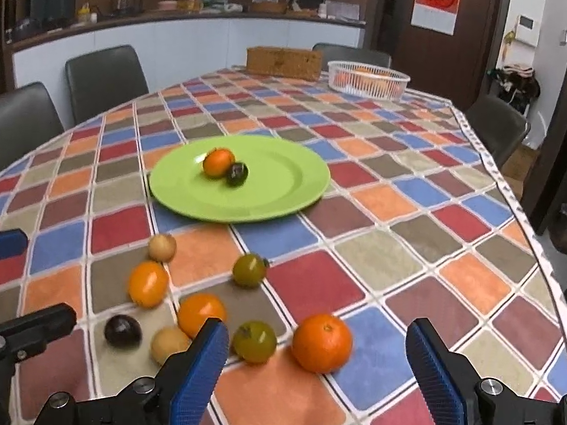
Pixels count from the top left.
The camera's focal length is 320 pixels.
**Checking: how far is the wicker box at pixel (291, 63) from my camera right now? A rough figure will do. Answer in a sentence.**
From the viewpoint of this photo, the wicker box at pixel (291, 63) is 37 in away.

**Estimate how far from the lens the large orange at pixel (322, 340) is. A rough figure will do. Answer in a sentence.**
The large orange at pixel (322, 340) sits 7 in from the camera.

**Does the large orange at pixel (322, 340) fit in 0.74 in of space side to side? True or false?**
false

